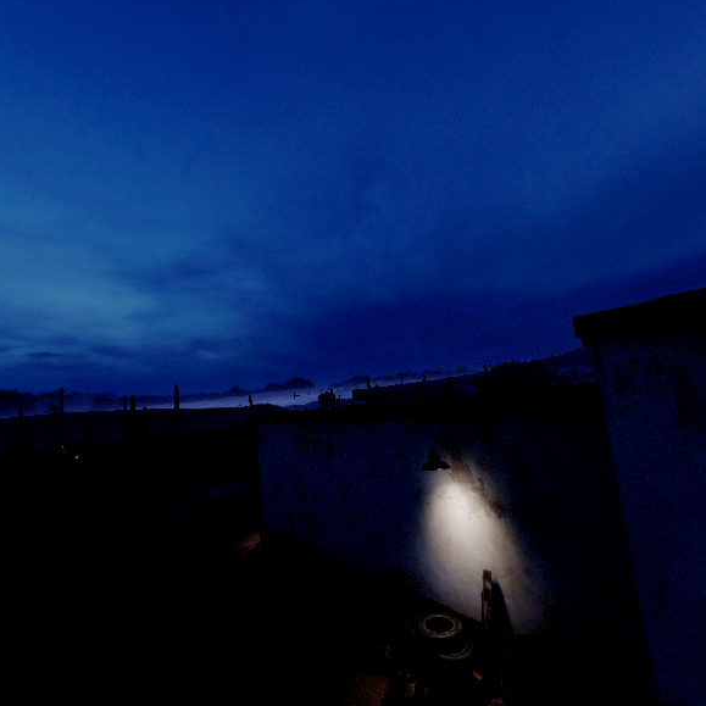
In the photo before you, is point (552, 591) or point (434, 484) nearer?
point (552, 591)

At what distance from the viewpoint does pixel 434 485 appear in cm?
699

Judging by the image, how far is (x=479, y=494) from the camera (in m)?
6.27

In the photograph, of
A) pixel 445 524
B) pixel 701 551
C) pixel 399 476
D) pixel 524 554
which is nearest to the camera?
pixel 701 551

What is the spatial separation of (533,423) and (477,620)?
11.2ft

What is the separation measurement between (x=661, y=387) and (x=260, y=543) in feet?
41.3

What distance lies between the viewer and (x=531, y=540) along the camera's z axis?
562cm

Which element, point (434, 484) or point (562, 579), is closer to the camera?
point (562, 579)

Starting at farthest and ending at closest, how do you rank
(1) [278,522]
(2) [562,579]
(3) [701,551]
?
(1) [278,522], (2) [562,579], (3) [701,551]

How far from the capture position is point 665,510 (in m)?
3.11

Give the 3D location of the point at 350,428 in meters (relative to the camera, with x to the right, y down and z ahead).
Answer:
(-0.06, 1.74, 8.91)

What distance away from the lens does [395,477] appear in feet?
25.5

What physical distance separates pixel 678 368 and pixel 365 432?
6.13 metres

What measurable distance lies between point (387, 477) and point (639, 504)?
5176mm

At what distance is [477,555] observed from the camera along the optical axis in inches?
249

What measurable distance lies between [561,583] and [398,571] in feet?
10.9

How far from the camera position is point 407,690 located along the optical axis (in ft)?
20.1

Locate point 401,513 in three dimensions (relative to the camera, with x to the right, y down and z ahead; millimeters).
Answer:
(946, 3143, 7652)

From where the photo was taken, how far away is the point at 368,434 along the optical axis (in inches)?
331

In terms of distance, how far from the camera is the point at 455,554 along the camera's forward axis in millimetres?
6658

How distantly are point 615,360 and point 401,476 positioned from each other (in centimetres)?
505

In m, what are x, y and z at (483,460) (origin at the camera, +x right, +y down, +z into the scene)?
(2.05, 1.70, 6.21)

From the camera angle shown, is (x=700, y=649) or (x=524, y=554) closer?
(x=700, y=649)
